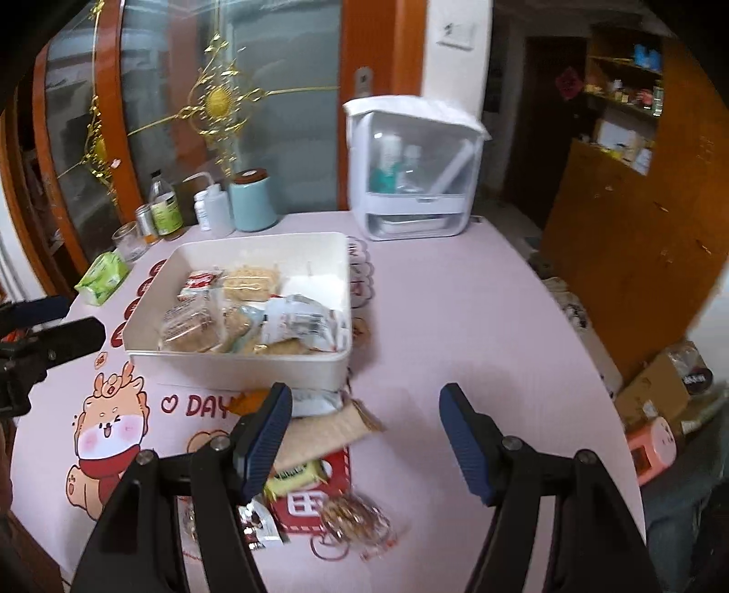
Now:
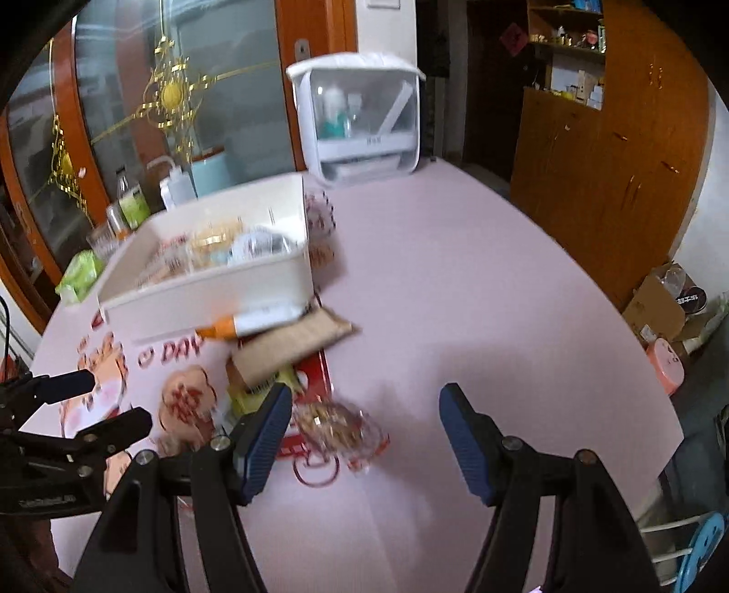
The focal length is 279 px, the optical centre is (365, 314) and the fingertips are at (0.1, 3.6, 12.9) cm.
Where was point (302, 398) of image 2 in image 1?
[325, 488]
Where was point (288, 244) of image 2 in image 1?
[326, 326]
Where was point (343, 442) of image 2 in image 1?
[357, 535]
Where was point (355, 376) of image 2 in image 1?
[374, 476]
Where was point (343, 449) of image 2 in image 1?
[357, 541]
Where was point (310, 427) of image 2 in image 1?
[332, 521]
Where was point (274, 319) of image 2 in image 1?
[306, 409]
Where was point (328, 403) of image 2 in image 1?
[348, 497]
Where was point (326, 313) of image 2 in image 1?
[357, 411]
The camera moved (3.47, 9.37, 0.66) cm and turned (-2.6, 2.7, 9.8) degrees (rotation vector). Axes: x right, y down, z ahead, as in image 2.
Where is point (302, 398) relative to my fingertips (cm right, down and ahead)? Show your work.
In image 1: (325, 488)
Lens distortion: too large to triangulate
Estimated depth: about 24.7 cm
Right of the camera: about -5.8 cm
Down from the camera: about 7.8 cm
Offset = (right, down, depth) - fingertips = (-5.8, 7.8, 24.7) - (0.1, 3.6, 12.9) = (-5.9, 4.2, 11.8) cm
Between the fingers? no
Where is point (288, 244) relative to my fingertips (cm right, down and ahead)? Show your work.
In image 1: (326, 326)
Lens distortion: small
Corrected for the turn = (326, 326) rotated by (2.6, -2.7, -9.8) degrees = (314, 321)
Parallax in y = 321 - 244 = 77 px
Pixels from centre = 321 - 314 = 7 px
Depth = (focal length * move down - pixels from centre * move ahead) / parallax = (279 * 9.37 - 7 * 0.66) / 77 = (2614.23 - 4.62) / 77 = 2609.61 / 77 = 33.9 cm
Right of the camera: about -9.8 cm
Down from the camera: about -8.9 cm
Offset = (right, down, depth) - fingertips = (-9.8, -8.9, 33.9) - (0.1, 3.6, 12.9) = (-9.9, -12.5, 21.0) cm
Between the fingers? no
